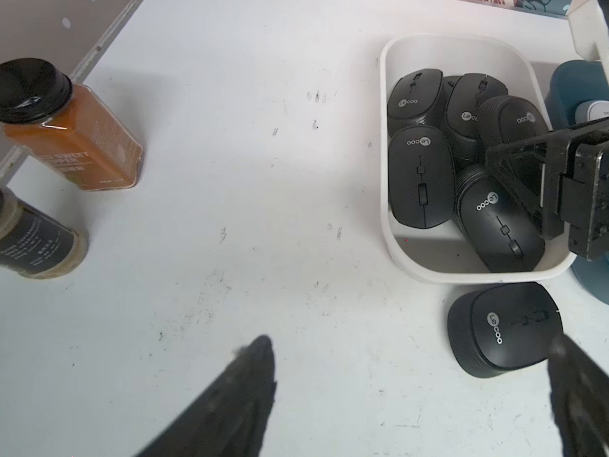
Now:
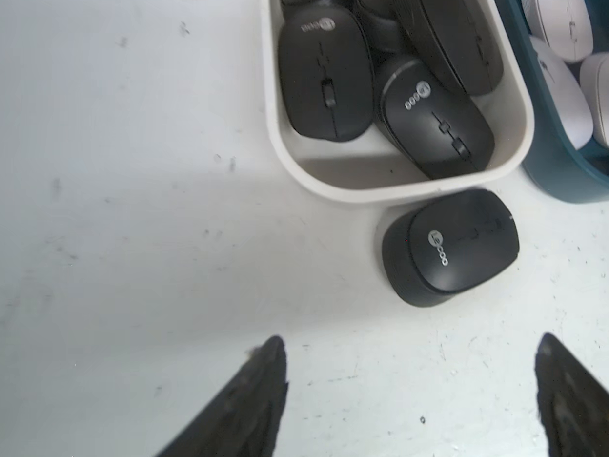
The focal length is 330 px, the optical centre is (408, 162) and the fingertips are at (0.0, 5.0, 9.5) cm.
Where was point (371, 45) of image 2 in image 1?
[454, 156]
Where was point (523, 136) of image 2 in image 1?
[569, 247]
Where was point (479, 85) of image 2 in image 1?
[537, 201]
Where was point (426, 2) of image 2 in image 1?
[505, 133]
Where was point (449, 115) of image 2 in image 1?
[510, 220]
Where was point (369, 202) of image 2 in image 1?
[441, 282]
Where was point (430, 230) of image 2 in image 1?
[489, 311]
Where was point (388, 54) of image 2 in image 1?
[466, 163]
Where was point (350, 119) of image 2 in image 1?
[436, 214]
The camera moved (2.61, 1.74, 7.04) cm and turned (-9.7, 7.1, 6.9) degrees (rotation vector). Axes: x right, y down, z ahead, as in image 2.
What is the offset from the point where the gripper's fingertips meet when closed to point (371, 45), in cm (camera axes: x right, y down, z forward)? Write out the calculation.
Match in image 1: (454, 156)
Lens distortion: small, but non-square pixels can throw off triangulation
Depth ≈ 24.6 cm
Right of the camera ≈ -2.8 cm
Down from the camera ≈ -8.2 cm
Offset = (right, down, depth) − fingertips = (-2.8, -8.2, 24.6) − (0.0, 5.0, 9.5) = (-2.8, -13.2, 15.1) cm
Between the fingers? no
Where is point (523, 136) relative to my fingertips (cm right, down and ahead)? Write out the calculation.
Match in image 1: (569, 247)
Lens distortion: small, but non-square pixels can throw off triangulation
Depth ≈ 20.7 cm
Right of the camera = (x − centre x) × depth / focal length = (523 − 408) × 20.7 / 330 = 7.2 cm
Down from the camera = (y − centre y) × depth / focal length = (136 − 162) × 20.7 / 330 = -1.6 cm
Offset = (right, down, depth) − fingertips = (7.2, -1.6, 20.7) − (0.0, 5.0, 9.5) = (7.2, -6.6, 11.2) cm
Between the fingers? no
